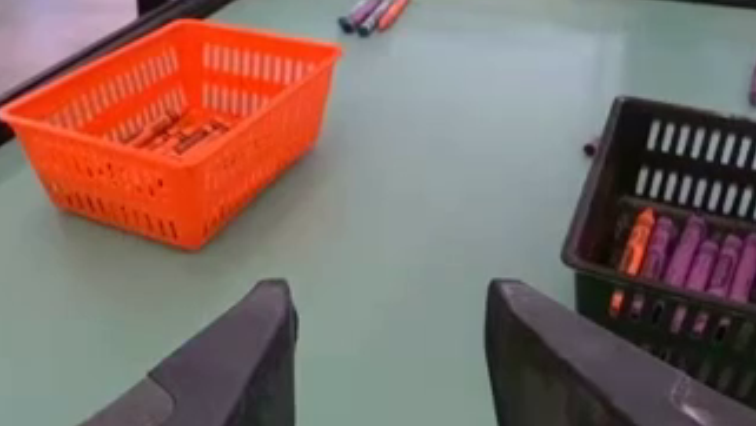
1. Is the claim 'the orange bin at (x=243, y=74) is not on the right side of the photo' correct?
yes
2. Ignoring the half of the frame that the purple crayon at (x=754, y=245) is missing from, which half remains to look at, right or left?
right
3. Should a rope on the purple crayon be pulled rightwards to centre it in the frame?
no
